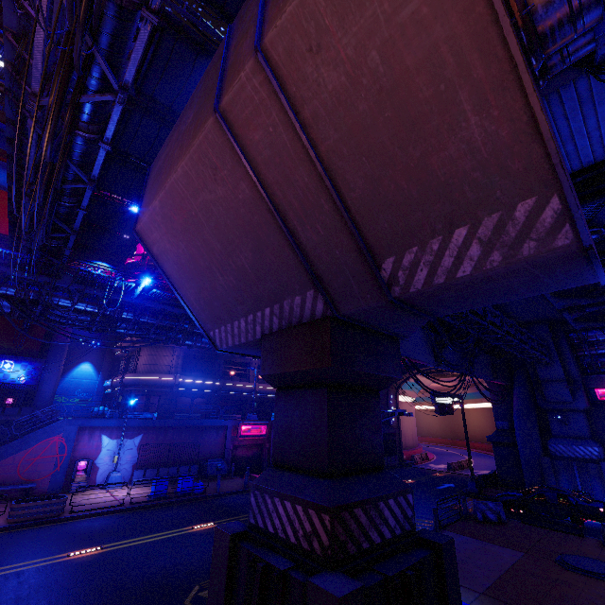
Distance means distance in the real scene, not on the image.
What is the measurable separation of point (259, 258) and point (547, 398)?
27.7m

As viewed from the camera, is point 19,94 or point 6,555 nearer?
point 6,555

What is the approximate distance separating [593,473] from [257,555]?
26639mm

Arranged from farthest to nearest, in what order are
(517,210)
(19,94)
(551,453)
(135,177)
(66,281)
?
(551,453), (135,177), (66,281), (19,94), (517,210)

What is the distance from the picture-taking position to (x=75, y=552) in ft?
40.0

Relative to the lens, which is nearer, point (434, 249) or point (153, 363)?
point (434, 249)

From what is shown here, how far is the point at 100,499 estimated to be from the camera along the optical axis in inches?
749

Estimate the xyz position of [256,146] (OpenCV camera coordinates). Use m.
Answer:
(-0.89, -3.01, 5.86)

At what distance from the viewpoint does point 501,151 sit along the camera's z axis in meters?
3.90

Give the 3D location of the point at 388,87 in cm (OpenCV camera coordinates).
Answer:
(121, -300, 422)

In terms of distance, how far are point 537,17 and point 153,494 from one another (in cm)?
2525

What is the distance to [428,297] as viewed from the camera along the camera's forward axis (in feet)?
18.7

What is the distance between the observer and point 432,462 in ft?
132

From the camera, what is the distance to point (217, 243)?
26.1ft

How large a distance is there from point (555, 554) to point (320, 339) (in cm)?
1541

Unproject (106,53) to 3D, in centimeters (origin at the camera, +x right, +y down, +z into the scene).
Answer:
(-524, -665, 808)

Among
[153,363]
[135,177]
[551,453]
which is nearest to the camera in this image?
[135,177]

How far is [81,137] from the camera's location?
1052 cm

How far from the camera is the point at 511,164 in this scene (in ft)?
12.8

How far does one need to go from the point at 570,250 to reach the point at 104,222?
2797 cm

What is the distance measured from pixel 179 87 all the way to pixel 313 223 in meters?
12.6

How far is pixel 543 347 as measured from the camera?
2270cm

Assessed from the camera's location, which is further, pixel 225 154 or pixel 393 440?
pixel 393 440
